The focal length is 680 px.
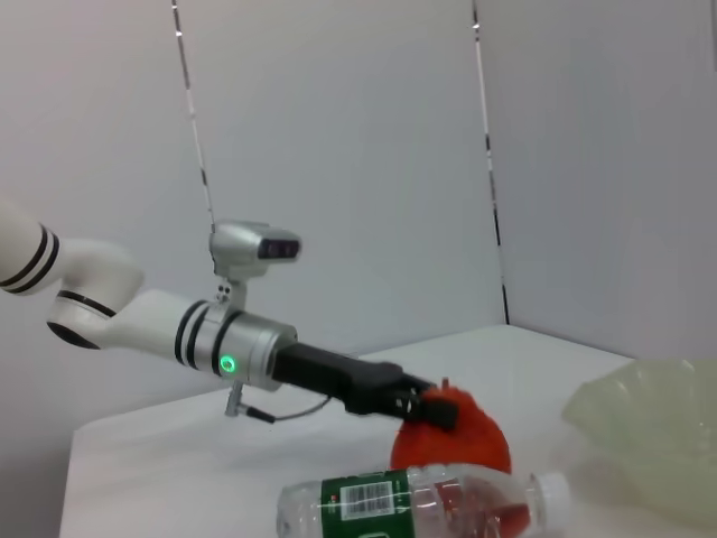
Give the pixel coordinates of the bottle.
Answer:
(403, 501)

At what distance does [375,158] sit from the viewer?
90.3cm

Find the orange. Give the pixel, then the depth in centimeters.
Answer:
(465, 443), 46.7 centimeters

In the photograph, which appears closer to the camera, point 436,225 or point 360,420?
point 360,420

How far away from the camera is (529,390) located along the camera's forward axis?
719 millimetres

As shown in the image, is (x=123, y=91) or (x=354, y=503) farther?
(x=123, y=91)

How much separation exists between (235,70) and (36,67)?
0.220 m

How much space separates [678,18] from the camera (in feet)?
2.009

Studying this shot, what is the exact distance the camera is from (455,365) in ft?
2.760

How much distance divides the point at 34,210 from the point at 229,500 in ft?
1.434

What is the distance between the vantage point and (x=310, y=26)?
0.854 meters

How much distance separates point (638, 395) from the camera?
0.545 meters

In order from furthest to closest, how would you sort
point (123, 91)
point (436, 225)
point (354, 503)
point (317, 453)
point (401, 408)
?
1. point (436, 225)
2. point (123, 91)
3. point (317, 453)
4. point (401, 408)
5. point (354, 503)

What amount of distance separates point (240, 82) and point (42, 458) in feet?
1.671

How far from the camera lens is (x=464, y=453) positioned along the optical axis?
1.513 ft

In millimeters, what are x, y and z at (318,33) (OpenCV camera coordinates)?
(-60, -299, 858)

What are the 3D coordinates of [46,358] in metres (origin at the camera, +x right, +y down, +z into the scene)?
(-0.375, 0.103, 0.803)

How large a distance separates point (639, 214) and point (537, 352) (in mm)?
225

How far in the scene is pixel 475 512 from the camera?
39.8 centimetres
